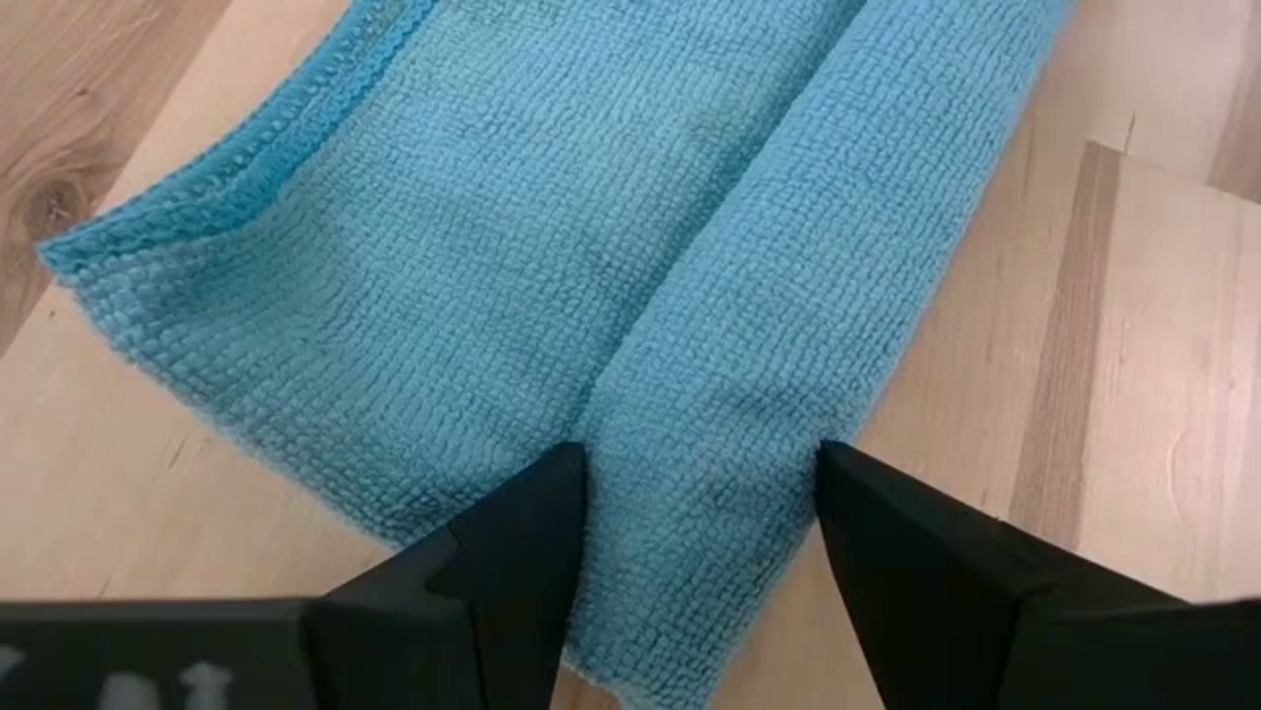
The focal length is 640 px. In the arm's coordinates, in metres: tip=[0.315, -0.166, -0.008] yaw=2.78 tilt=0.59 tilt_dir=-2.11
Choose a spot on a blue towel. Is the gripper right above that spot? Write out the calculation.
Blue towel: at (576, 217)
Spot straight below the gripper: (695, 472)
Gap right in the image ~ -0.021 m
Gap up in the image ~ 0.045 m
Image right, in the arm's axes = (cos(yaw), sin(yaw)) = (cos(2.78), sin(2.78)) = (-0.935, 0.354)
Image up, in the arm's axes = (-sin(yaw), cos(yaw)) = (-0.354, -0.935)
Move = gap right * image right + gap up * image up = -0.021 * (-0.935, 0.354) + 0.045 * (-0.354, -0.935) = (0.004, -0.050) m
New position = tip + move = (0.315, -0.166) + (0.004, -0.050) = (0.319, -0.216) m
Length of the move = sqrt(0.004**2 + (-0.050)**2) = 0.050 m
Lined up (within 0.02 m)? 0.050 >= 0.02, so no
